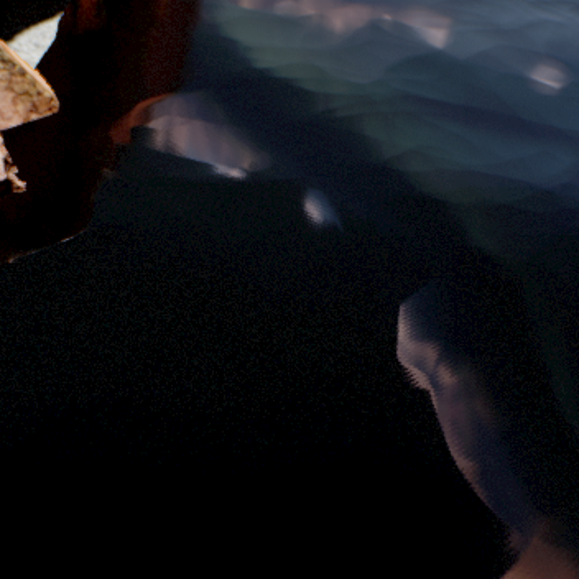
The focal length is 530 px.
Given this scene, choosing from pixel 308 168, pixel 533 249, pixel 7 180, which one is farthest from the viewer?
pixel 308 168

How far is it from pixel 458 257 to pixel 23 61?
39.2ft

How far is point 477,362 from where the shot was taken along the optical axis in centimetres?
997

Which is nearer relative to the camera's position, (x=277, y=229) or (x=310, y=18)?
(x=277, y=229)

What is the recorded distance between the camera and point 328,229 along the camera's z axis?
477 inches

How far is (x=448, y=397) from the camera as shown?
928cm

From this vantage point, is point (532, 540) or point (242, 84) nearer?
point (532, 540)

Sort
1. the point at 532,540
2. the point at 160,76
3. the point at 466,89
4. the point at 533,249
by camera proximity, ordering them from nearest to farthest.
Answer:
the point at 532,540 → the point at 533,249 → the point at 160,76 → the point at 466,89

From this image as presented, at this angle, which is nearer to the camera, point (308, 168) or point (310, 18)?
point (308, 168)

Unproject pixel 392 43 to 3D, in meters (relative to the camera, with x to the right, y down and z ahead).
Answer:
(3.50, -8.07, 19.55)

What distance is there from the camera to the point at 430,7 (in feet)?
73.8

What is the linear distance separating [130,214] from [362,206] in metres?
5.27

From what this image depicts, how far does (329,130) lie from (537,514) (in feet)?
35.7

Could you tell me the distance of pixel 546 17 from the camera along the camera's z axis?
23.7 meters

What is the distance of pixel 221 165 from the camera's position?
13240 millimetres

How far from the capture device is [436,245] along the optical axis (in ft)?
40.2

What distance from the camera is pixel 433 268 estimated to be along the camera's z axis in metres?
11.7

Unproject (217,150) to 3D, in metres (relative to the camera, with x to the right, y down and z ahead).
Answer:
(-1.75, -3.25, 13.65)

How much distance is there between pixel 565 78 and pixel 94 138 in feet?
52.5

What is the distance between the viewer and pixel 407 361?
9737mm

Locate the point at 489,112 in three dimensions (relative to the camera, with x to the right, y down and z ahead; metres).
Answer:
(6.07, -5.15, 17.13)

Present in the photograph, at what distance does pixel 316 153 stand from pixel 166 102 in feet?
13.8

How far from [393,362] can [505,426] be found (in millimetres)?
2243
